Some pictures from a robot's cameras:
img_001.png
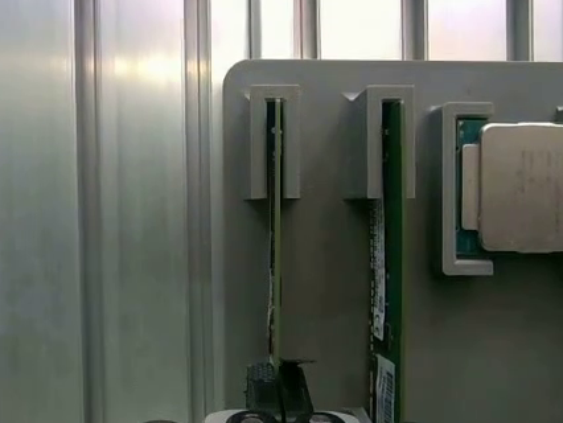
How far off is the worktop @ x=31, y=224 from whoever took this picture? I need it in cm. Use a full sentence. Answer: The image puts the worktop @ x=31, y=224 at a depth of 18.4 cm.
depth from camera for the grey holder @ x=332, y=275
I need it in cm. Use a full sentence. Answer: The estimated depth of the grey holder @ x=332, y=275 from the camera is 18.5 cm.
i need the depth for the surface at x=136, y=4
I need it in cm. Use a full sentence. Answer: Relative to the camera, the surface at x=136, y=4 sits at a depth of 18.7 cm.
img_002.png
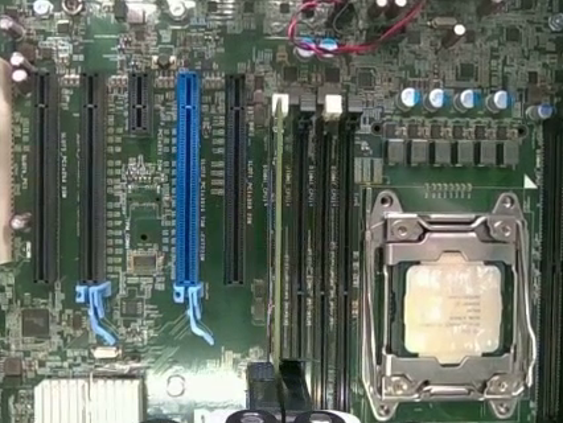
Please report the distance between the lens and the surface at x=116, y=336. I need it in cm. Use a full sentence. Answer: The depth of the surface at x=116, y=336 is 22.6 cm.
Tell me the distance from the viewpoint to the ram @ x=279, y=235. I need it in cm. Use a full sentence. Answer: The estimated depth of the ram @ x=279, y=235 from the camera is 22.7 cm.
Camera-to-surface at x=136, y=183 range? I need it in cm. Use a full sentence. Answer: Relative to the camera, the surface at x=136, y=183 sits at a depth of 22.6 cm.
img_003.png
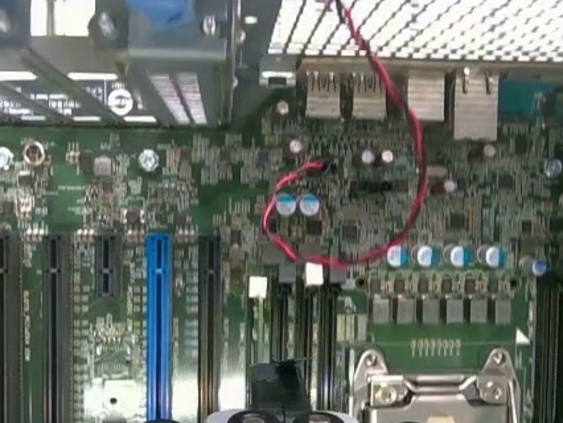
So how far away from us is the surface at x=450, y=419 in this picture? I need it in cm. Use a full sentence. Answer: The distance from the camera to the surface at x=450, y=419 comes out to 22.0 cm.
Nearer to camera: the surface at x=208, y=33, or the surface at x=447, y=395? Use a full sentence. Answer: In this photo, of the surface at x=208, y=33 and the surface at x=447, y=395, the one closer to the camera is the surface at x=208, y=33.
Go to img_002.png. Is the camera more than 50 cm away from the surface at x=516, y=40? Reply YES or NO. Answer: NO
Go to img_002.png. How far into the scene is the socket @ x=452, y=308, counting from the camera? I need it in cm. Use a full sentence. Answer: The distance between the lens and the socket @ x=452, y=308 is 23.3 cm.
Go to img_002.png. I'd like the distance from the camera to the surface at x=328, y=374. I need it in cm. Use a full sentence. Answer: Relative to the camera, the surface at x=328, y=374 sits at a depth of 23.2 cm.
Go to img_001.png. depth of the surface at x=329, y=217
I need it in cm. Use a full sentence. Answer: The z-distance from the camera to the surface at x=329, y=217 is 18.5 cm.
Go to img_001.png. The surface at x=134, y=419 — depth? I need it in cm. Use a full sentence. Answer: The surface at x=134, y=419 appears at a camera distance of 18.7 cm.
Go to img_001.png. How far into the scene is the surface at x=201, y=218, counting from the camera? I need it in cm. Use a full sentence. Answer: The estimated depth of the surface at x=201, y=218 from the camera is 18.9 cm.
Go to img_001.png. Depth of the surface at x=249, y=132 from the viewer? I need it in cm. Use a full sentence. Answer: The camera sees the surface at x=249, y=132 at a depth of 18.2 cm.
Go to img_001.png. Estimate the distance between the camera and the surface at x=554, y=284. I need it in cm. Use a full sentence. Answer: The camera is separated from the surface at x=554, y=284 by 19.2 cm.
